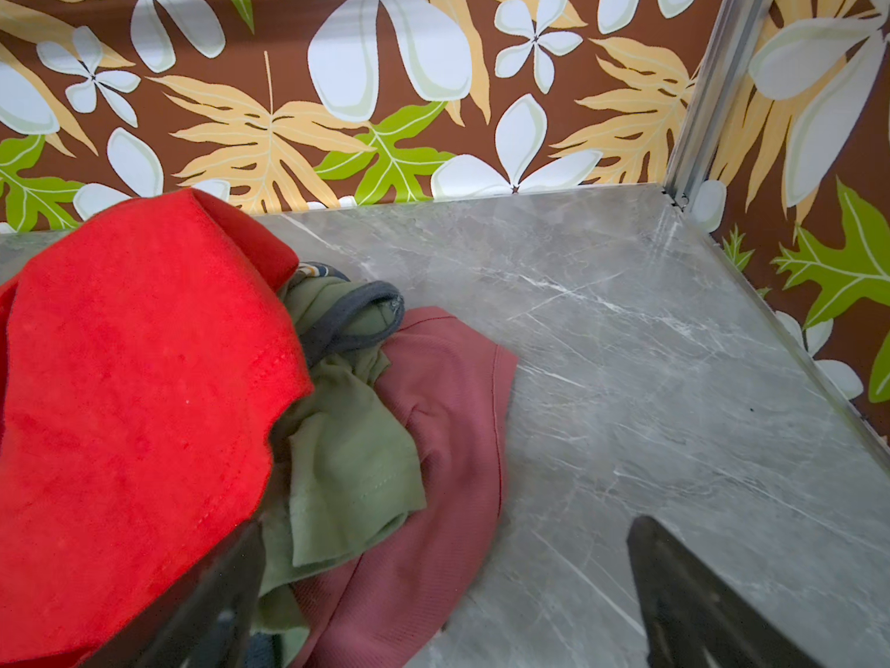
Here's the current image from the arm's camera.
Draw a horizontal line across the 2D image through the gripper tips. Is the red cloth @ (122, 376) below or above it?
above
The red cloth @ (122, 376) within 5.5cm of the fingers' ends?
nope
